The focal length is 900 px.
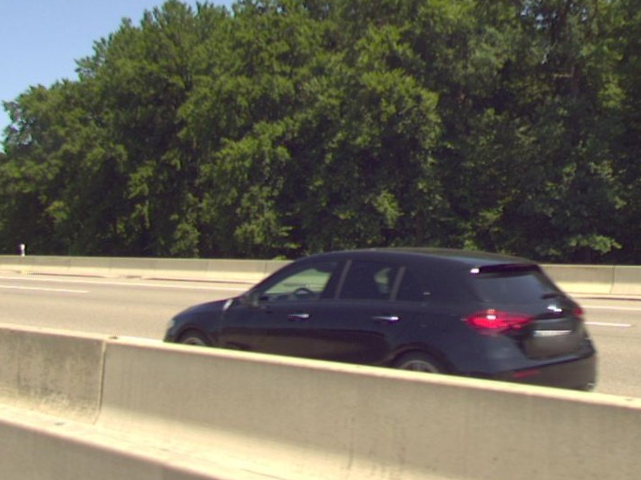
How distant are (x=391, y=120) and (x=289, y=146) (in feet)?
32.5

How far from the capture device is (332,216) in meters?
54.0

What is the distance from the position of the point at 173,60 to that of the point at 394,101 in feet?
91.7

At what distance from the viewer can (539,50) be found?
52.6 meters

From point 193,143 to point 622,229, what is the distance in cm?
3689

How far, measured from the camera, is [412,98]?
52.9 metres

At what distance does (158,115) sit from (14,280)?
55072mm

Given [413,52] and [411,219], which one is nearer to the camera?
[413,52]

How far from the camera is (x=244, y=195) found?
5906 cm

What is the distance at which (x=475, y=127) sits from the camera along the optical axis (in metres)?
56.0

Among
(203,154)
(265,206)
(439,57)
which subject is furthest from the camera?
(203,154)

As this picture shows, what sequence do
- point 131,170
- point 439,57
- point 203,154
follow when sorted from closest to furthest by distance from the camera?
point 439,57 → point 203,154 → point 131,170

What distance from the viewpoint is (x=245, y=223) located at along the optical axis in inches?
2282

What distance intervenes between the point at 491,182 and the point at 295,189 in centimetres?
1360

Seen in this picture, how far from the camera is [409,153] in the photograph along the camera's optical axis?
55.4m

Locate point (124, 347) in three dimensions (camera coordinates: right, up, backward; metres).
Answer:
(-2.84, -1.51, -13.33)

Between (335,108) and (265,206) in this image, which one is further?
(265,206)

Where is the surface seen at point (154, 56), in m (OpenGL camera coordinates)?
(-14.16, 15.28, -77.89)

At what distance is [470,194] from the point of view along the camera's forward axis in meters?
55.9

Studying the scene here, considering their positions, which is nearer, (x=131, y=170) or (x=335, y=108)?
(x=335, y=108)

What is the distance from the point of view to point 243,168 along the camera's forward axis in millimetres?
56454

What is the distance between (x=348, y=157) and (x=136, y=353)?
138ft

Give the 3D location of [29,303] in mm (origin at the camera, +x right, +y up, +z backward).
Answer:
(-6926, -1478, -21950)
